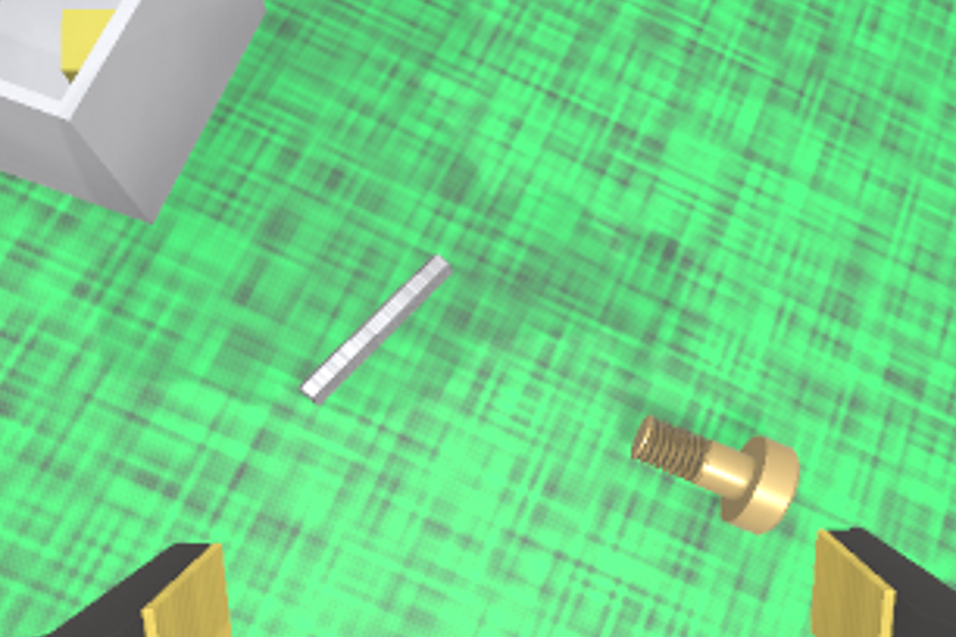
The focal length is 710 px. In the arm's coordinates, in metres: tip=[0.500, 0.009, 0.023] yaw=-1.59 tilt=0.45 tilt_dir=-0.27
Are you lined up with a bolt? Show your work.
Bolt: at (726, 473)
Going straight down, the gripper lands at: (483, 582)
Gap right in the image ≈ 0.074 m
Gap up in the image ≈ 0.032 m
Image right, in the arm's axes = (cos(yaw), sin(yaw)) = (cos(-1.59), sin(-1.59)) = (-0.019, -1.000)
Image up, in the arm's axes = (-sin(yaw), cos(yaw)) = (1.000, -0.019)
Move = gap right × image right + gap up × image up = 0.074 × (-0.019, -1.000) + 0.032 × (1.000, -0.019) = (0.031, -0.075) m
New position = tip + move = (0.500, 0.009) + (0.031, -0.075) = (0.531, -0.066) m
Length of the move = √(0.031² + (-0.075)²) = 0.081 m
Lined up (within 0.02 m)? 0.081 ≥ 0.02, so no
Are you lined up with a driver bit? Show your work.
Driver bit: at (376, 329)
Going straight down, the gripper lands at: (483, 582)
Gap right in the image ≈ -0.035 m
Gap up in the image ≈ 0.081 m
Image right, in the arm's axes = (cos(yaw), sin(yaw)) = (cos(-1.59), sin(-1.59)) = (-0.019, -1.000)
Image up, in the arm's axes = (-sin(yaw), cos(yaw)) = (1.000, -0.019)
Move = gap right × image right + gap up × image up = -0.035 × (-0.019, -1.000) + 0.081 × (1.000, -0.019) = (0.082, 0.033) m
New position = tip + move = (0.500, 0.009) + (0.082, 0.033) = (0.582, 0.042) m
Length of the move = √(0.082² + 0.033²) = 0.088 m
Lined up (within 0.02 m)? 0.088 ≥ 0.02, so no
